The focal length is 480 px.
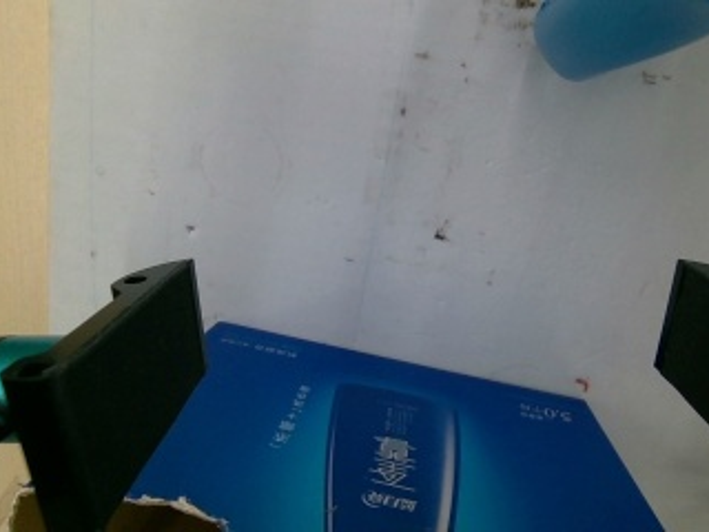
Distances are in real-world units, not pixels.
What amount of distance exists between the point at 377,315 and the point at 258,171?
115mm

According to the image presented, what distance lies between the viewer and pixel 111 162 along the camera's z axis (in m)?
0.303

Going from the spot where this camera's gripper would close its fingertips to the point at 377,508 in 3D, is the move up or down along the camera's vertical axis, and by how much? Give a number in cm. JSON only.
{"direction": "down", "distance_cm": 8.5}

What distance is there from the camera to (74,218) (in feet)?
1.032

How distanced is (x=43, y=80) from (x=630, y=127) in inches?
13.94

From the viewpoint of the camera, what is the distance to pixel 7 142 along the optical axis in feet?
1.065

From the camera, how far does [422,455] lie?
0.713 feet

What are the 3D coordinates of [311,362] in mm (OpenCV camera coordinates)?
(-25, 56, 284)

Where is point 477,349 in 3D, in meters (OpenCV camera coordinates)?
(0.079, 0.053, 0.303)

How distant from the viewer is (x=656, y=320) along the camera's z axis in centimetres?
28.5

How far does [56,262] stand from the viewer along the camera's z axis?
1.062ft

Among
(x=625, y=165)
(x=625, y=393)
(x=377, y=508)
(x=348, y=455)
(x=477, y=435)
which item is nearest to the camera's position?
(x=377, y=508)

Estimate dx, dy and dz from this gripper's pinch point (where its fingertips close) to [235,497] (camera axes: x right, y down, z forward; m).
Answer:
(-0.060, 0.077, 0.065)

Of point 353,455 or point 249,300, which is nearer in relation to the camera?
point 353,455

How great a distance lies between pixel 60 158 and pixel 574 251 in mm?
318

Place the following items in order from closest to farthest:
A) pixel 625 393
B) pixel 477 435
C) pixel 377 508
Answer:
pixel 377 508 → pixel 477 435 → pixel 625 393

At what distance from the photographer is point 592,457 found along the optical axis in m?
0.239

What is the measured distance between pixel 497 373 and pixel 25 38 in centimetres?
36.0

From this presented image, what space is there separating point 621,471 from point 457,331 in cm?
11.6

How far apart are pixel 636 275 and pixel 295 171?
21.6 centimetres

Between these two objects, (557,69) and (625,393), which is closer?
(557,69)

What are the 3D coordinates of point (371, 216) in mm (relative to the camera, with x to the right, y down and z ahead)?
(11, -30, 291)

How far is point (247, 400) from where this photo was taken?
0.780ft

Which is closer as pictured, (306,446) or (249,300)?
(306,446)

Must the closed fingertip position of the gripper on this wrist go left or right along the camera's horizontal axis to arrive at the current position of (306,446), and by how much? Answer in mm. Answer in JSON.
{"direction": "left", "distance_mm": 38}

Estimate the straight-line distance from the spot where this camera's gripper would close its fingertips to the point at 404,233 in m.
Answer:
0.181

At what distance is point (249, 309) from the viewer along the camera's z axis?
0.316 m
